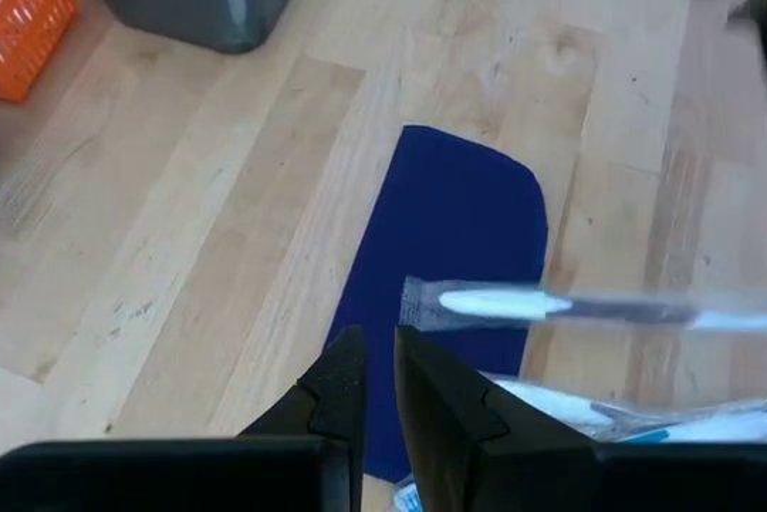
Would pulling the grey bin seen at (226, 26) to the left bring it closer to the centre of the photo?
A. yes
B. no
B
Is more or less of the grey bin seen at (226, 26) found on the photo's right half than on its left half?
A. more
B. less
B
